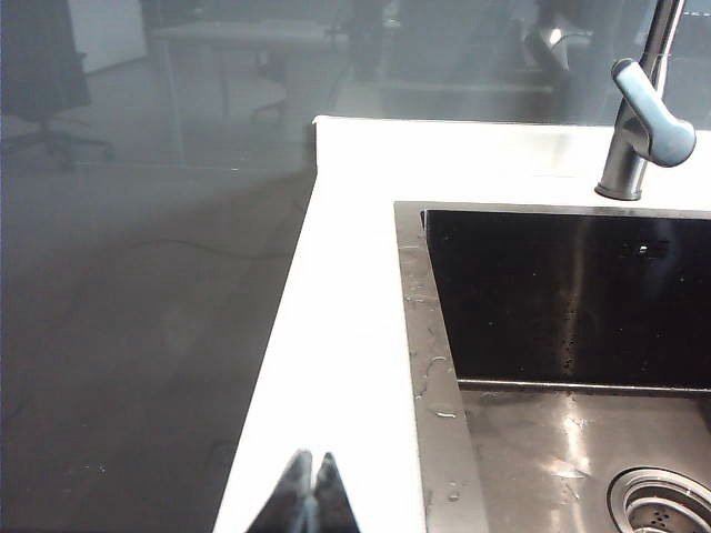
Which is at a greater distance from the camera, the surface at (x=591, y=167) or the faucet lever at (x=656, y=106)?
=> The surface at (x=591, y=167) is further.
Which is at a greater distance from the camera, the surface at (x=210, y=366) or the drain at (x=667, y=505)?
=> The surface at (x=210, y=366) is further.
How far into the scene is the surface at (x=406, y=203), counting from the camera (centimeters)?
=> About 50.0 centimeters.
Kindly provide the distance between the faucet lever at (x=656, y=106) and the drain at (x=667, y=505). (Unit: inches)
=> 14.0 inches or so.
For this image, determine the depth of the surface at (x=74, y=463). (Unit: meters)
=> Its depth is about 0.853 meters.
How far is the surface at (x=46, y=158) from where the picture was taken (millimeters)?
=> 607 millimeters.
